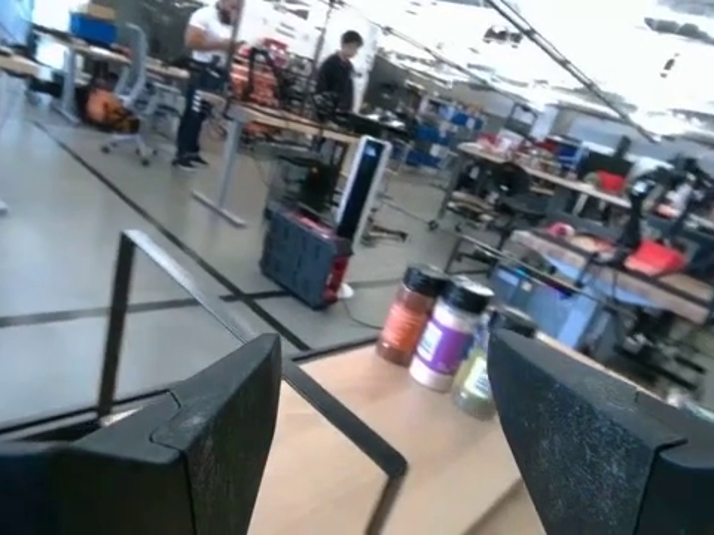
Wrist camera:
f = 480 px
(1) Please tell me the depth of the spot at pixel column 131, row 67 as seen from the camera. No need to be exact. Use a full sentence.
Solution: Along the camera's viewing axis, the spot at pixel column 131, row 67 is 4.0 m out.
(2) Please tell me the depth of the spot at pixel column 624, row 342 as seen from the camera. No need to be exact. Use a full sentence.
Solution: Along the camera's viewing axis, the spot at pixel column 624, row 342 is 2.6 m out.
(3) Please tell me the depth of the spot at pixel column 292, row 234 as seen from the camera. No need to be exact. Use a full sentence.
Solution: Along the camera's viewing axis, the spot at pixel column 292, row 234 is 2.7 m out.
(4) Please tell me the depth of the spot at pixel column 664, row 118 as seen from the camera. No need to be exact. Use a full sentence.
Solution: Along the camera's viewing axis, the spot at pixel column 664, row 118 is 3.9 m out.
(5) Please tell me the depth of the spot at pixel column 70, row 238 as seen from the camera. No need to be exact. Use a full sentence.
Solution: Along the camera's viewing axis, the spot at pixel column 70, row 238 is 2.5 m out.
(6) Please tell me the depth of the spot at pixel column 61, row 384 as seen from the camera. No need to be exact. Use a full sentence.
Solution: Along the camera's viewing axis, the spot at pixel column 61, row 384 is 1.5 m out.
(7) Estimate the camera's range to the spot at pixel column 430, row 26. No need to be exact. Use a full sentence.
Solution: In this image, the depth of the spot at pixel column 430, row 26 is roughly 4.4 m.
